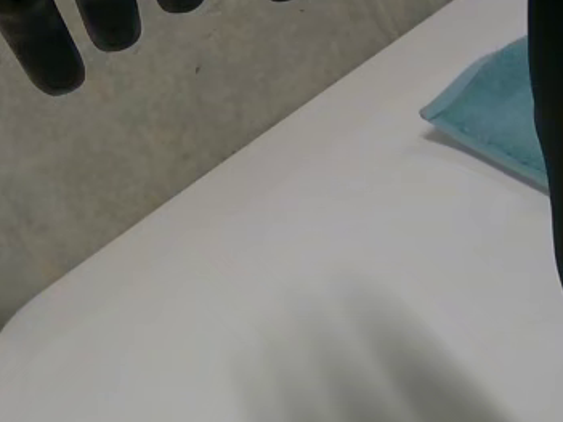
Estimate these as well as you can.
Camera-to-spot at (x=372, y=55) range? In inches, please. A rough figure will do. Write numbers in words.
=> twenty-nine inches
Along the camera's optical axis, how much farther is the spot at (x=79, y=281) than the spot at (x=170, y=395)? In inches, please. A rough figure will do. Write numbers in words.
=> eleven inches
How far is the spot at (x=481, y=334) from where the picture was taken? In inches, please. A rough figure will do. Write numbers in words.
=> eleven inches
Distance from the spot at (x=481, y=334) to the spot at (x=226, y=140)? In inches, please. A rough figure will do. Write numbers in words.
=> nineteen inches
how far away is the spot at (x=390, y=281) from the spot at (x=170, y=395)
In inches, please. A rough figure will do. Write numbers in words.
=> six inches
